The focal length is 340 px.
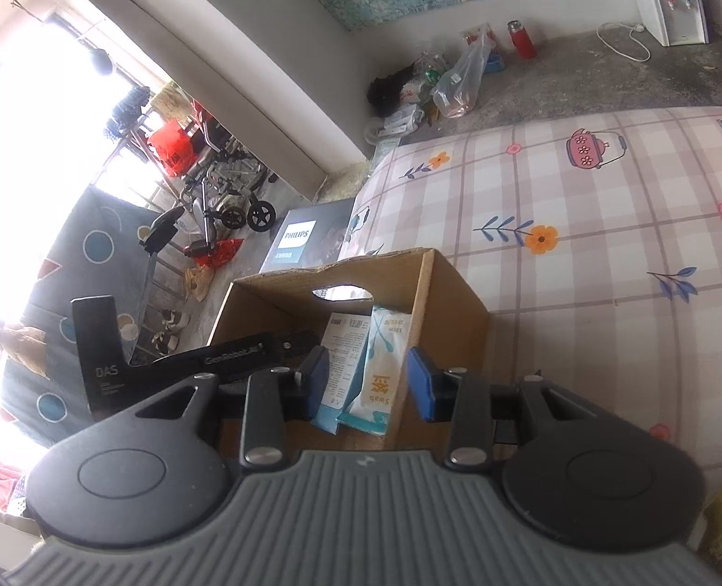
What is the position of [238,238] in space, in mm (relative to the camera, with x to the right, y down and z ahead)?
(-780, -341, 2103)

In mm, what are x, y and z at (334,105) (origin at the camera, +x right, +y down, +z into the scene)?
(-123, -824, 1376)

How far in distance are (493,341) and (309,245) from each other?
443 millimetres

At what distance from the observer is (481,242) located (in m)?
0.374

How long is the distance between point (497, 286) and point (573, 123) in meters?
0.256

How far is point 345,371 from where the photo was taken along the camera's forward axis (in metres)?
0.368

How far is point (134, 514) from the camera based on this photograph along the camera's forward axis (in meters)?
0.038

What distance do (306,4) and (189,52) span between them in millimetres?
600

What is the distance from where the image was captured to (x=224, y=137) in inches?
62.26

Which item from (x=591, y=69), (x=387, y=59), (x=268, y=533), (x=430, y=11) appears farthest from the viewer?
(x=387, y=59)

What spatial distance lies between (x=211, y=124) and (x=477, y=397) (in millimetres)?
1874

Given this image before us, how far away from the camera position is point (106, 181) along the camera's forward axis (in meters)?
1.824

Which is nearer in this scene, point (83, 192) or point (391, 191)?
point (391, 191)

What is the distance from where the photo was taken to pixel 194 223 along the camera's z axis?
203.6cm

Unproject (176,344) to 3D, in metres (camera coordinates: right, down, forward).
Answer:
(-1.213, 0.350, 2.047)

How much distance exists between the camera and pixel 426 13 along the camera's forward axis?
47.61 inches

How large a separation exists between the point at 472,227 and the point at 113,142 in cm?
246.2

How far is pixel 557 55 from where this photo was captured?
1.067 meters

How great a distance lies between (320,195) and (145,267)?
1340mm

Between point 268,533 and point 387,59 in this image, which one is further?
point 387,59

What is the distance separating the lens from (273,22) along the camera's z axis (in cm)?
109.0

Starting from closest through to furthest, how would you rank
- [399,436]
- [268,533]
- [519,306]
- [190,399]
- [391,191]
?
[268,533] < [190,399] < [399,436] < [519,306] < [391,191]

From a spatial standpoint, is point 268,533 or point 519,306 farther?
point 519,306
